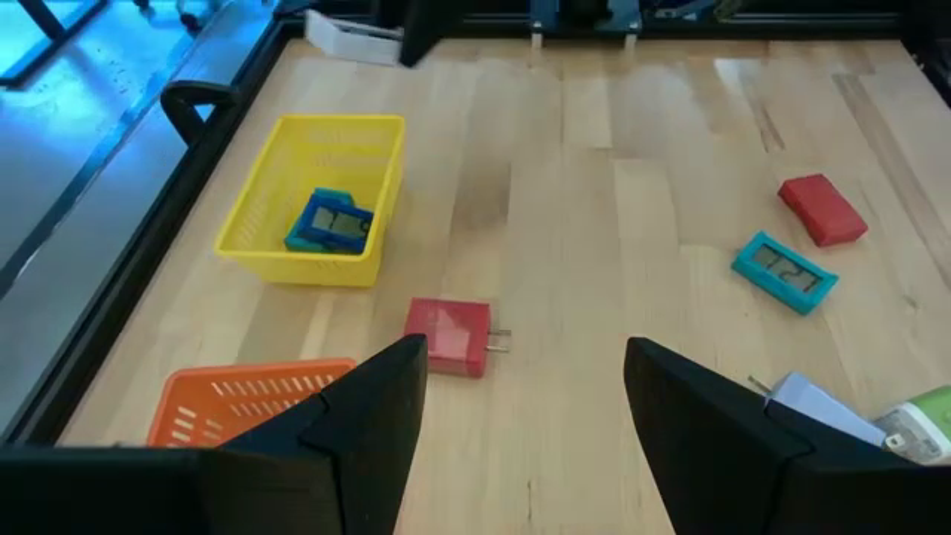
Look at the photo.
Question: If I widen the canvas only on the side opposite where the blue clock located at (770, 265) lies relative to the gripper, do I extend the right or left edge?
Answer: left

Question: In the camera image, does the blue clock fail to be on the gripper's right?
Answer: no

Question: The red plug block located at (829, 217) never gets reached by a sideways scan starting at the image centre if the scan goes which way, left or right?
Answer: left

